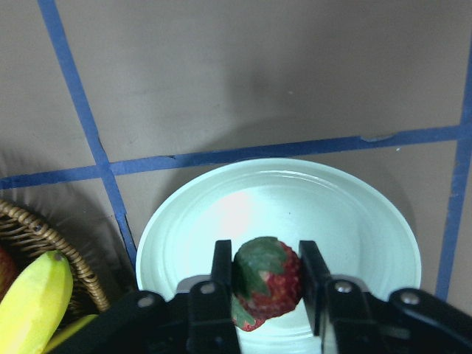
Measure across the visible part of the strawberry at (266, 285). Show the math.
Actual size ~ 3.1 cm
Edge pixels: (264, 237), (268, 318)
Apparent size = sqrt((268 - 264)**2 + (318 - 237)**2) = 81 px
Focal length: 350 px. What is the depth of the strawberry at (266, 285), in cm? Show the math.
Depth = focal length * actual size / apparent size = 350 * 3.1 / 81 = 13.4 cm
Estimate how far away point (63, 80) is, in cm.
21.6
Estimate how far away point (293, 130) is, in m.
0.219
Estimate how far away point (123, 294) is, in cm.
29.3
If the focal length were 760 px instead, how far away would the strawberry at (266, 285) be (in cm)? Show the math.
Depth = focal length * actual size / apparent size = 760 * 3.1 / 81 = 29.1 cm
